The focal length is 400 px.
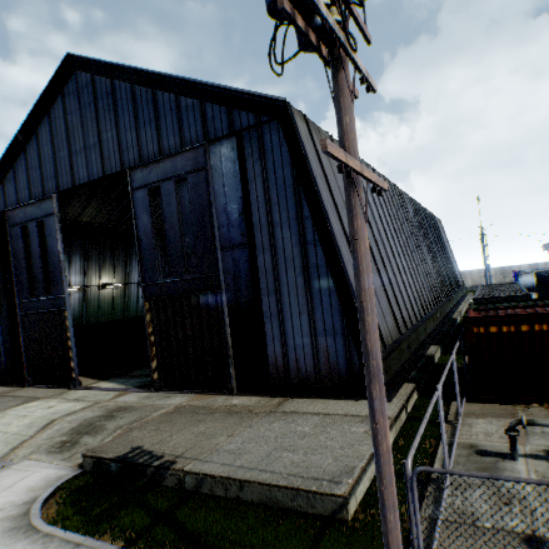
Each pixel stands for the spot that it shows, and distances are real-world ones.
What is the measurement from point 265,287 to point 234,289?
148cm

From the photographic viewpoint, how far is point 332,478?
8564 millimetres

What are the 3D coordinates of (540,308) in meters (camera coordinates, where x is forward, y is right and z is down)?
(14.60, 9.82, 1.27)

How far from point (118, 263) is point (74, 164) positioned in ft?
54.3

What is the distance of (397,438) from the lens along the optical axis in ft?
37.8

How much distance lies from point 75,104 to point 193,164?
8.65 m

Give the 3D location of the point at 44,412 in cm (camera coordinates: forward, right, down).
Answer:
(1723, -997, 600)

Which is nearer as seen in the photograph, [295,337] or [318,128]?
[295,337]

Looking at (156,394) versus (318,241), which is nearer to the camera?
(318,241)

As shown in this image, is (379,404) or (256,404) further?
(256,404)

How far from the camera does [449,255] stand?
5072cm

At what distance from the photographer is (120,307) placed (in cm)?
3725

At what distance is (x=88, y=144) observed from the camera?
2052cm

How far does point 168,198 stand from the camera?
703 inches

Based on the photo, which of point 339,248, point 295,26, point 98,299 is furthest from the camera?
point 98,299

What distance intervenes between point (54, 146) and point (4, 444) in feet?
49.2

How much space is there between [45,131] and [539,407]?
25881 mm

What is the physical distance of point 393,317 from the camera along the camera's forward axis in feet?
57.0

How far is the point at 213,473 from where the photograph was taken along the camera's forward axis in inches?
373

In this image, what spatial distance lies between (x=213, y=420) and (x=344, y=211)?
947 cm

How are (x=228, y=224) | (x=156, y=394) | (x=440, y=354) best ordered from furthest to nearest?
(x=440, y=354) > (x=156, y=394) > (x=228, y=224)

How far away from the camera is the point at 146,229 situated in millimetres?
18557

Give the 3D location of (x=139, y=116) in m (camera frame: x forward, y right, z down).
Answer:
(18.77, -6.19, -7.21)
